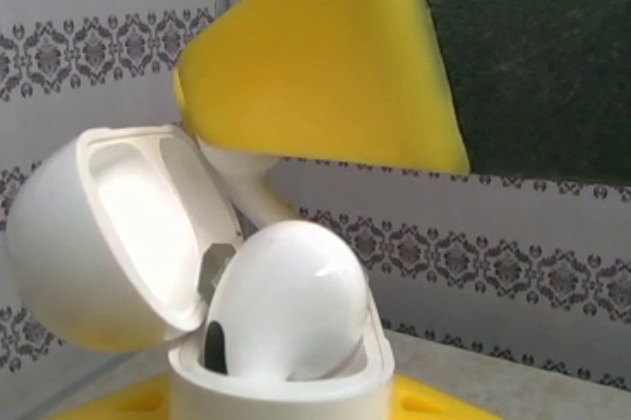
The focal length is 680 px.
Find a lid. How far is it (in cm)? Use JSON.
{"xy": [136, 278], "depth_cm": 6.2}
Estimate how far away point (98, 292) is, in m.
0.062
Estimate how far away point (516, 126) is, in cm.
8.1
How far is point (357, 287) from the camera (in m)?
0.065
